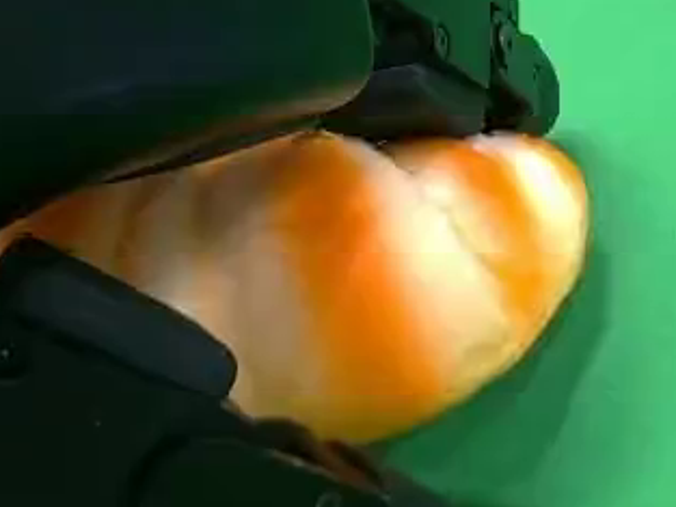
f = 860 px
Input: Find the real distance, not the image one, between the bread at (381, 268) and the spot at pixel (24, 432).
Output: Somewhere around 2.1 inches.
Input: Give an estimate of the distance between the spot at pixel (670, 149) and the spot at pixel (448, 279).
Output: Somewhere around 3.1 inches.
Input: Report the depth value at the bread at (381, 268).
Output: Approximately 4.6 inches.
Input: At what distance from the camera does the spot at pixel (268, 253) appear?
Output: Close to 4.5 inches.
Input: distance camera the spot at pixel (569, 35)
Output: 8.5 inches or so.
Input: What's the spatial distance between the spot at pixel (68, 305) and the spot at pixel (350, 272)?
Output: roughly 1.7 inches
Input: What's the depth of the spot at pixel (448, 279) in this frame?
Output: Somewhere near 4.7 inches.
